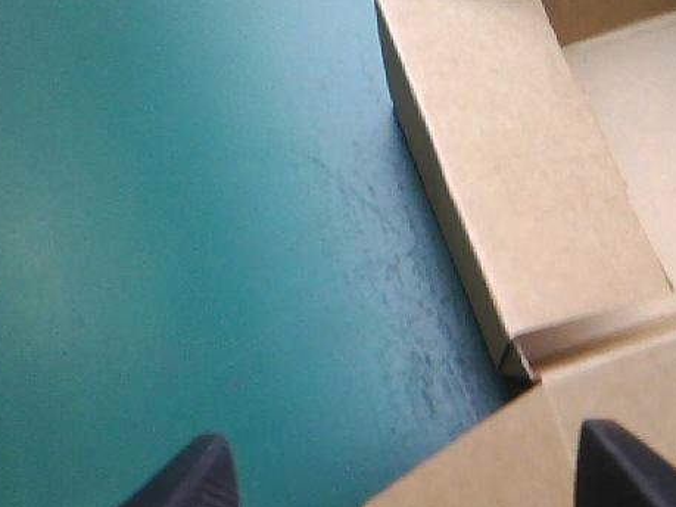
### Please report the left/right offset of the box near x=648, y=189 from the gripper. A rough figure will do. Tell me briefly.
Looks like 0.15 m right.

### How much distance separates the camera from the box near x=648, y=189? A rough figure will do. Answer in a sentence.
The box near x=648, y=189 sits about 0.42 m away.

